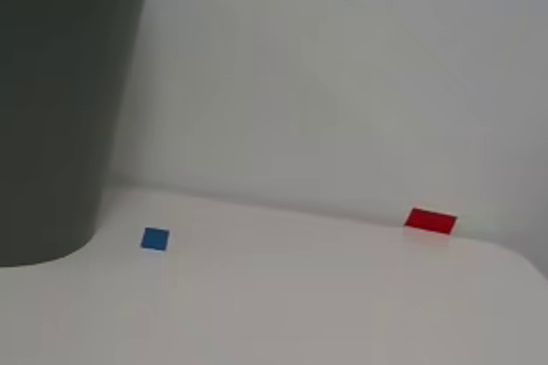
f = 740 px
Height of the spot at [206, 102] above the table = 84 mm
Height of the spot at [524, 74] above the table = 154 mm
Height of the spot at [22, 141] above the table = 88 mm
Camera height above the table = 229 mm
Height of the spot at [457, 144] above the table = 84 mm
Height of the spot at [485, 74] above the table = 148 mm
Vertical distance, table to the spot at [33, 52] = 142 mm
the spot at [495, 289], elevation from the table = 0 mm
